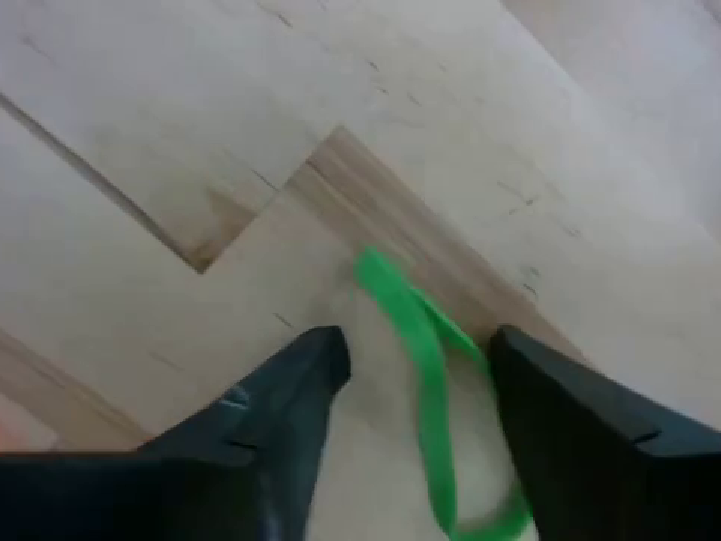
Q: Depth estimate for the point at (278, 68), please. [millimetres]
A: 99 mm.
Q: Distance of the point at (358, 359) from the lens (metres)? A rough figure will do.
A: 0.11 m.
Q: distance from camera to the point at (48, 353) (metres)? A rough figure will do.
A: 0.10 m.
